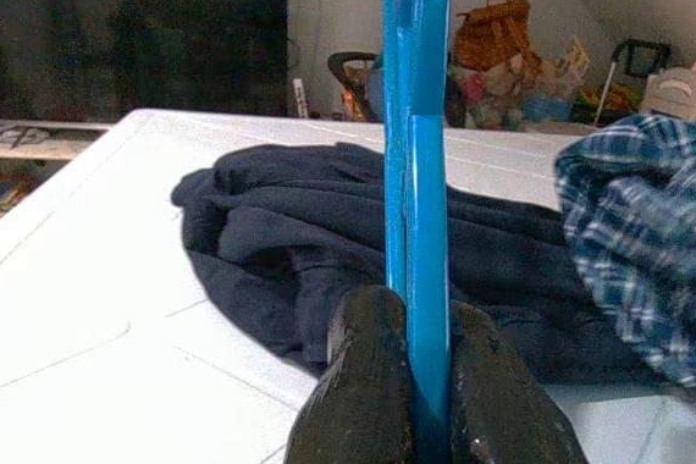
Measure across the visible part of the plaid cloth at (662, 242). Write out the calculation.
Real size ≈ 12.4 cm
Edge pixels: (662, 116), (662, 374)
Size in the image = 374 - 116 = 258 px
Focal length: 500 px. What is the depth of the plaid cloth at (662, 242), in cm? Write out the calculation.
Depth = focal length × real size / size in the image = 500 × 12.4 / 258 = 24.0 cm
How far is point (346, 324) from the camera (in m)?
0.082
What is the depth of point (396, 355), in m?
0.073
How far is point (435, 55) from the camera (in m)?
0.087
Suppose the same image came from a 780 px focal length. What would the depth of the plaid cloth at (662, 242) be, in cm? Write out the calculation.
Depth = focal length × real size / size in the image = 780 × 12.4 / 258 = 37.5 cm
